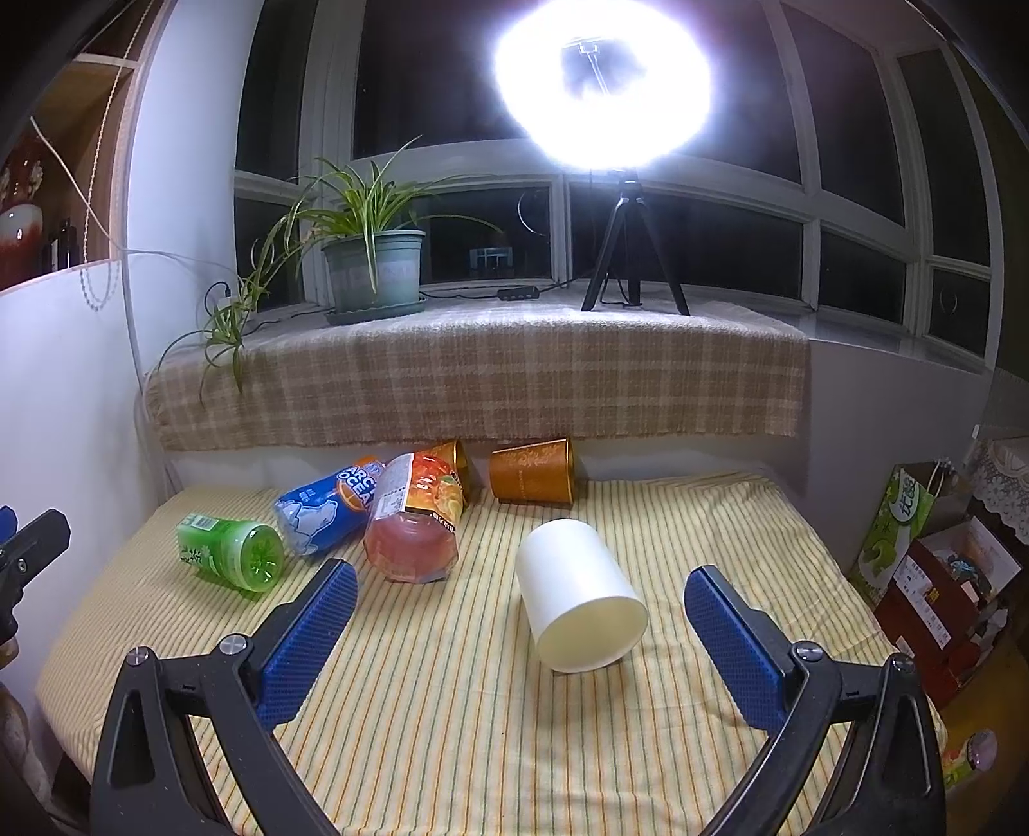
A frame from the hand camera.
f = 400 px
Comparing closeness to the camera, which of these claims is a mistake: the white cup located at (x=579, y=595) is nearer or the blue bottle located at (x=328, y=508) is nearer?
the blue bottle is nearer

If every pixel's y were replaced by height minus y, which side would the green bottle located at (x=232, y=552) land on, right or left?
left

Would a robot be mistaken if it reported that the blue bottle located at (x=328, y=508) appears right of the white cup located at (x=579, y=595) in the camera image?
yes

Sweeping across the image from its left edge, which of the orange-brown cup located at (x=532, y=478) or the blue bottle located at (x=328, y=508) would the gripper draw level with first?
the blue bottle

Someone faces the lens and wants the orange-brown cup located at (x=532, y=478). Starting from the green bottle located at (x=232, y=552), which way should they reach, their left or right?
left

